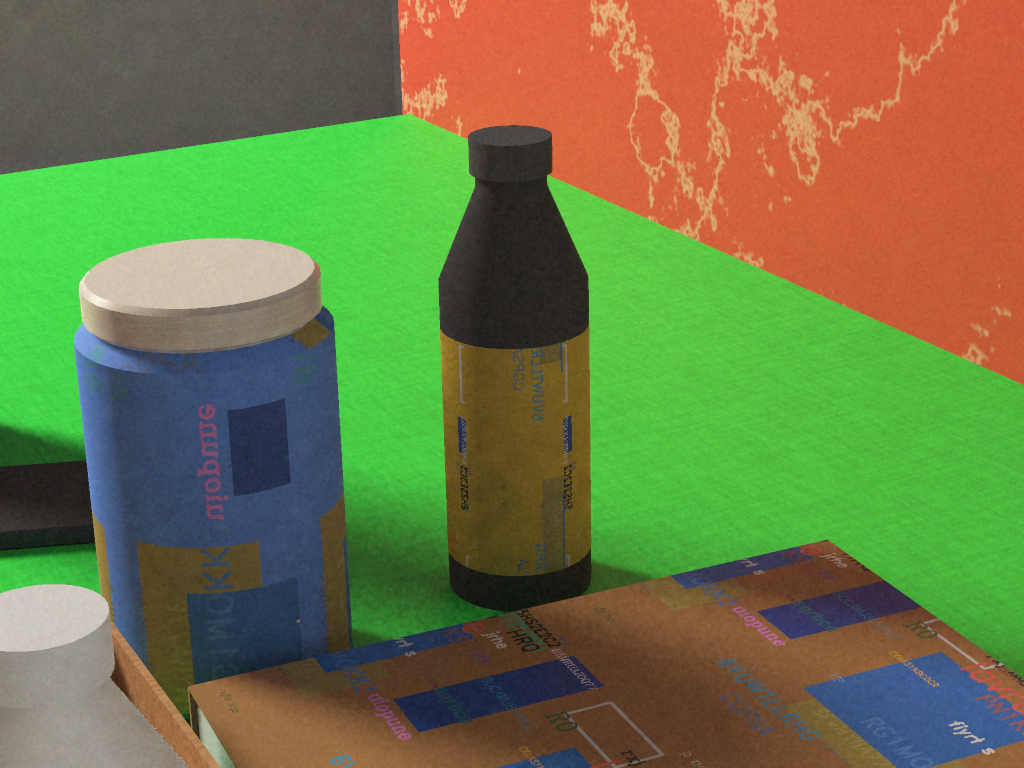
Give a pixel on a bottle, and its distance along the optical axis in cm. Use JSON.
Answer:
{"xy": [515, 384], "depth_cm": 71.9}

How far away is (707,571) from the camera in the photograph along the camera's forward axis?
2.354ft

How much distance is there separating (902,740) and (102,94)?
1.609m

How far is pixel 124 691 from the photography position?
2.066 feet

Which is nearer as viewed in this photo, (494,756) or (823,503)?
(494,756)

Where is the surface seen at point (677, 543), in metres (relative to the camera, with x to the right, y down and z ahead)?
(0.066, 0.064, 0.804)

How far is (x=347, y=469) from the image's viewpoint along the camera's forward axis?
2.889 ft

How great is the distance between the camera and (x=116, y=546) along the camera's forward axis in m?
0.666

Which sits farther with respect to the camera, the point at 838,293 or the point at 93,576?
the point at 838,293

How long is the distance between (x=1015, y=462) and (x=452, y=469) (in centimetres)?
27.1

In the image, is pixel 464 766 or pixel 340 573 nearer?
pixel 464 766

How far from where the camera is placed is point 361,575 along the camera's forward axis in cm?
78.4

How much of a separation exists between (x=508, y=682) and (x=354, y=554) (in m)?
0.169

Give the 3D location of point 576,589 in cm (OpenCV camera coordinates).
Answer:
(2.4, 7.8, 76.0)

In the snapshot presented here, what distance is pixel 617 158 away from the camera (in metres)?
1.247

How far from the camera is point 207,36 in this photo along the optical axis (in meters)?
2.066

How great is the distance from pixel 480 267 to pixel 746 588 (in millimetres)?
147

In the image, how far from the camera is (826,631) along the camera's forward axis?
26.53 inches
